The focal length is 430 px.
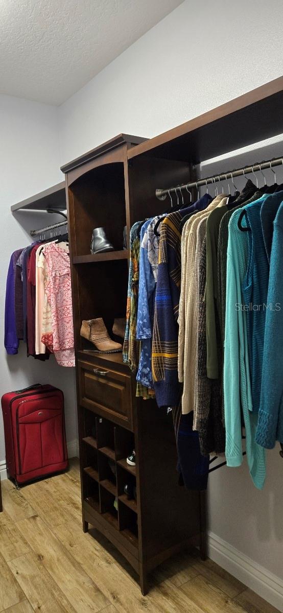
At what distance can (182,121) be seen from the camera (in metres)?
2.06

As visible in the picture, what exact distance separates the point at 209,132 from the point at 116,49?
4.40ft

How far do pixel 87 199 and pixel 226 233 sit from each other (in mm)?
1105

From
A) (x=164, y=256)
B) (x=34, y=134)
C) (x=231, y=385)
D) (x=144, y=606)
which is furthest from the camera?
(x=34, y=134)

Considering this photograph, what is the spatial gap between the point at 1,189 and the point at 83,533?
2.25 metres

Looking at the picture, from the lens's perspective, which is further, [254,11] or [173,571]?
[173,571]

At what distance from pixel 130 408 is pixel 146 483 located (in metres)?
0.34

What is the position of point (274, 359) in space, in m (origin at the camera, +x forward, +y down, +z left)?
(1.11, 0.14, -0.34)

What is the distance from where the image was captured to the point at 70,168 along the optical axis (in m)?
2.11

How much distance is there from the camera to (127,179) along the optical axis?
175 cm

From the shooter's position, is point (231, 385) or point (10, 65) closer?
point (231, 385)

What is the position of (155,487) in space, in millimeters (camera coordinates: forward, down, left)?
(1883, 793, -59)

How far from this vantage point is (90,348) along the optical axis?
2.23m

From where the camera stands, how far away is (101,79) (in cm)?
268

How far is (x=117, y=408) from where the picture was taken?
192cm

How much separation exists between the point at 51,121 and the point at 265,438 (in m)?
2.88

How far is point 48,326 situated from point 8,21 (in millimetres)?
1597

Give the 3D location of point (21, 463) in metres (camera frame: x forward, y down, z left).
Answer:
(2.86, 1.04, 0.80)

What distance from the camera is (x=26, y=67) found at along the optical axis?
8.46 feet

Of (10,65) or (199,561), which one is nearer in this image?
(199,561)

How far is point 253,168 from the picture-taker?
4.64 ft

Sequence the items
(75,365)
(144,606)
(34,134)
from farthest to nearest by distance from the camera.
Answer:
(34,134)
(75,365)
(144,606)

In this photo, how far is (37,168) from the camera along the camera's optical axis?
314 cm
